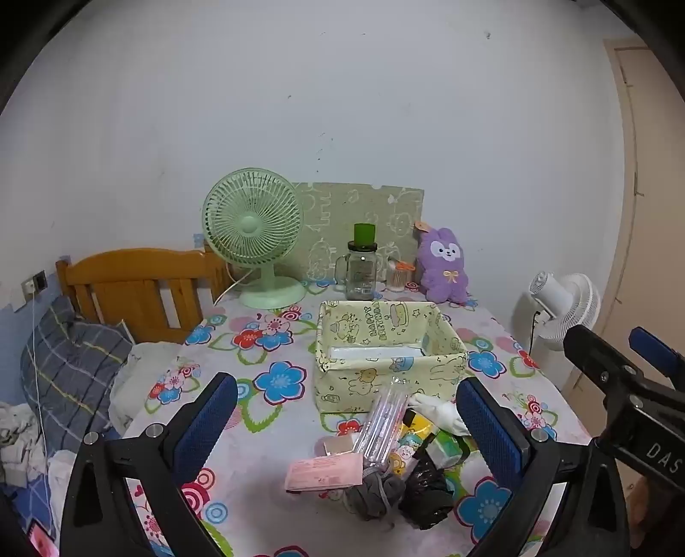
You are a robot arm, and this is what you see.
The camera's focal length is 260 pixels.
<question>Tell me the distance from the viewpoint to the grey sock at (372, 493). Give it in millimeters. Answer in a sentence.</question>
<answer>In camera coordinates, the grey sock at (372, 493) has a depth of 196 millimeters.</answer>
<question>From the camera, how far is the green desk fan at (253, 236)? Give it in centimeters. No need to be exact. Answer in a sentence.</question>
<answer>The z-distance from the camera to the green desk fan at (253, 236) is 48 centimeters.</answer>
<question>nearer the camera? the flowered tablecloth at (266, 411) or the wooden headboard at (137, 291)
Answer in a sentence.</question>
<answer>Comparing the flowered tablecloth at (266, 411) and the wooden headboard at (137, 291), the smaller distance from the camera belongs to the flowered tablecloth.</answer>
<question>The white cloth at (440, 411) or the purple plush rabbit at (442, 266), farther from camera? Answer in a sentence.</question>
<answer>In terms of distance to the camera, between the white cloth at (440, 411) and the purple plush rabbit at (442, 266) the larger belongs to the purple plush rabbit.</answer>
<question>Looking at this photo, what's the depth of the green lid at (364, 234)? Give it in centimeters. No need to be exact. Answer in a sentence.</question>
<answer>The green lid at (364, 234) lies at roughly 59 centimeters from the camera.</answer>
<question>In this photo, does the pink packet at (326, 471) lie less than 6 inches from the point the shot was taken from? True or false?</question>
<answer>False.</answer>
